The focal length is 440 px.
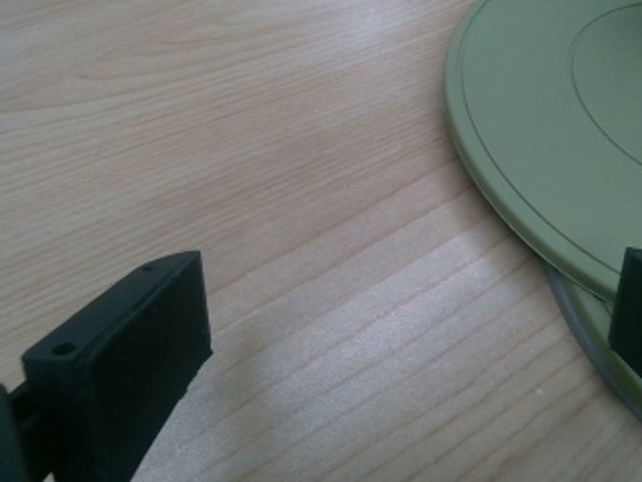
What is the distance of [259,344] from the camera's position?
0.116 metres

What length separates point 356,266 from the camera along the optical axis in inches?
4.87

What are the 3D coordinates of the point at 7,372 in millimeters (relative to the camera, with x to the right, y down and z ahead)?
(-80, 34, 119)

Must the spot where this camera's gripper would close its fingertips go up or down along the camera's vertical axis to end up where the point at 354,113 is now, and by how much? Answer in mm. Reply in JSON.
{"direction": "up", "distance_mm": 51}

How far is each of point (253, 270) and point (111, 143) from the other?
0.068 meters

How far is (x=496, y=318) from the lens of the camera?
0.373 ft

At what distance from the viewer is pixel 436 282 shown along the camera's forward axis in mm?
120

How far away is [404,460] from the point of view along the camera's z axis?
10.1 centimetres

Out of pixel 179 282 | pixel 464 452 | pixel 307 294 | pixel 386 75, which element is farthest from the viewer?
pixel 386 75

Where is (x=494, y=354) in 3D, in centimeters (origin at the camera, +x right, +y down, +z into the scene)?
(4.5, 3.0, 11.0)

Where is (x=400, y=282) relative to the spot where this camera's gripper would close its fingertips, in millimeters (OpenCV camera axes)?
(2, 4, 9)

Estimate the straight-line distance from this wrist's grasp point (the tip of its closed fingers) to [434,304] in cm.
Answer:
1.5

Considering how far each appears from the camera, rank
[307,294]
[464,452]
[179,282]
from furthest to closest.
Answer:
[307,294] → [464,452] → [179,282]

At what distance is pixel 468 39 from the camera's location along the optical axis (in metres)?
0.135

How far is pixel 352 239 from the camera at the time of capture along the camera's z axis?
12.7 centimetres

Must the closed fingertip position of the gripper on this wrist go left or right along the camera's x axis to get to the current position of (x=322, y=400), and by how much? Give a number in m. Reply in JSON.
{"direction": "left", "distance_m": 0.020}

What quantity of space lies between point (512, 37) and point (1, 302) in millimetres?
172

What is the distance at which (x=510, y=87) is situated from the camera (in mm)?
128

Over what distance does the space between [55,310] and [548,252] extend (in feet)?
0.435

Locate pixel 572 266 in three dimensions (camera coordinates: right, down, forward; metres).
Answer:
(0.057, 0.006, 0.093)

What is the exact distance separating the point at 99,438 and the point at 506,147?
113mm

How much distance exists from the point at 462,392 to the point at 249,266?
0.218 feet

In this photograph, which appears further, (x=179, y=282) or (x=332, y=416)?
(x=332, y=416)

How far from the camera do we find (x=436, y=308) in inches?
4.59

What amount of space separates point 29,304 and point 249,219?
6.3cm

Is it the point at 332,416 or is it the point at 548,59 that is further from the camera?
the point at 548,59
